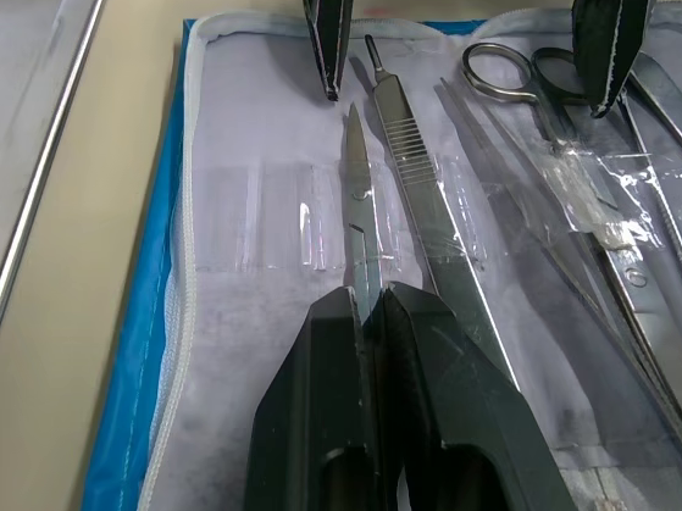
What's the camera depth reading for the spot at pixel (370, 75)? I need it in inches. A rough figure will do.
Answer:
about 6in
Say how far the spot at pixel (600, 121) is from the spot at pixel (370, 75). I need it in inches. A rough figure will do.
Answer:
about 3in
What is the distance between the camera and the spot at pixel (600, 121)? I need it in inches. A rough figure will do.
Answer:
about 6in
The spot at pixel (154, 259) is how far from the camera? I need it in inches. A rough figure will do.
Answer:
about 4in
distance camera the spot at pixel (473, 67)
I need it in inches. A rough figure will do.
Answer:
about 6in
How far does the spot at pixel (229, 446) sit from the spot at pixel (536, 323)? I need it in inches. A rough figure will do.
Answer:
about 3in
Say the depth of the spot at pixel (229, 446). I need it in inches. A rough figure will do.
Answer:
about 3in
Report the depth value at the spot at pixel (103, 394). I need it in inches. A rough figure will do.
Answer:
about 4in
